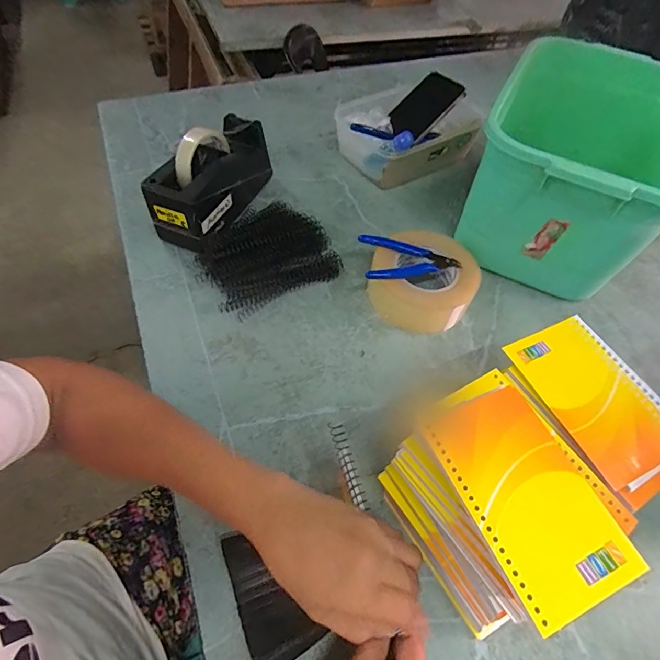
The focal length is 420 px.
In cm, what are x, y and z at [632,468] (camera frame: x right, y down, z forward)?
(22.5, 10.3, 30.9)

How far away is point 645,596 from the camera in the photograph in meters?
0.369

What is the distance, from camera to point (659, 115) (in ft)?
2.085

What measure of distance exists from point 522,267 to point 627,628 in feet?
1.287

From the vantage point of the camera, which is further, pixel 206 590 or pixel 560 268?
pixel 560 268

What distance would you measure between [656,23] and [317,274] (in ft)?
2.793

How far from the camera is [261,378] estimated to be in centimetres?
47.6

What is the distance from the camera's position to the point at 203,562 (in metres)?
0.368

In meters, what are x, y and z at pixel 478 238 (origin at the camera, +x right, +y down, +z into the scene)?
(0.200, -0.123, 0.559)

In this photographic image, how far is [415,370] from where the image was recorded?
0.492m

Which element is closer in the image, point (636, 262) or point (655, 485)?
point (655, 485)

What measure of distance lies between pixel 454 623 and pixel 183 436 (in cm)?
27.5

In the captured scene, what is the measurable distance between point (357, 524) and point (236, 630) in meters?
0.157

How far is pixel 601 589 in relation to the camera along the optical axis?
0.236 metres

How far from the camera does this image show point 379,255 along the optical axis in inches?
21.03

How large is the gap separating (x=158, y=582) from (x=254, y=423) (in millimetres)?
233

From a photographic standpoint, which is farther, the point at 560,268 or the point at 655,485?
the point at 560,268

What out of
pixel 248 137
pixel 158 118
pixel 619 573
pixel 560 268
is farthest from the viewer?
pixel 158 118

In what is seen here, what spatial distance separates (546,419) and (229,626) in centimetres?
30.3

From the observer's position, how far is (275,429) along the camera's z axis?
440 mm

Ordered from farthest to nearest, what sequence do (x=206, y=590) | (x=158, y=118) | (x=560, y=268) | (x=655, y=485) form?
(x=158, y=118) → (x=560, y=268) → (x=206, y=590) → (x=655, y=485)

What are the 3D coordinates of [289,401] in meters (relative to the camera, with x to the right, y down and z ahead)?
(-0.044, 0.079, 0.459)

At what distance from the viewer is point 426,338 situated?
51.8 centimetres
